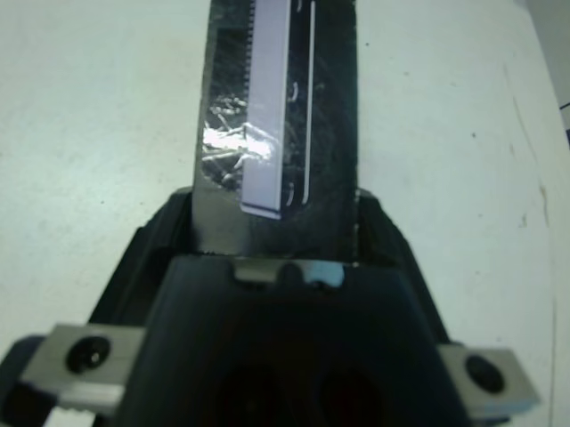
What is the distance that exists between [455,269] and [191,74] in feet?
0.71

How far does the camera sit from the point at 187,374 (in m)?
0.04

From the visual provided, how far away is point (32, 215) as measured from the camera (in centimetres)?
12.0

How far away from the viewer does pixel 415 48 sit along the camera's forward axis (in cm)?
22.2

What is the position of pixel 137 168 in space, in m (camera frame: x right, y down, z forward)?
(-0.071, -0.025, 0.138)

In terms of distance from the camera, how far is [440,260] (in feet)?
0.58

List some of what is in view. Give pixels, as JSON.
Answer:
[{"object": "lid", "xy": [276, 116]}]

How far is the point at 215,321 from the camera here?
4.8 centimetres

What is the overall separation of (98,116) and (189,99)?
0.161ft

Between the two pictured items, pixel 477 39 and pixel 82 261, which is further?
pixel 477 39

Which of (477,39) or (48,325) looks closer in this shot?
(48,325)

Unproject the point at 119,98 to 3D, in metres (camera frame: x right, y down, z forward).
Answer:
(-0.084, -0.065, 0.144)

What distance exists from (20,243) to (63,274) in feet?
0.08

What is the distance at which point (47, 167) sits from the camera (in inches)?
4.98

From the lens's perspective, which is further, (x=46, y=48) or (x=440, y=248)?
(x=440, y=248)

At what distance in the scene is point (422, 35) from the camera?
0.23m

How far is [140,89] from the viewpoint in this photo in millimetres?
149

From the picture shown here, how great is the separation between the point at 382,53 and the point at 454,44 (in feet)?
0.30
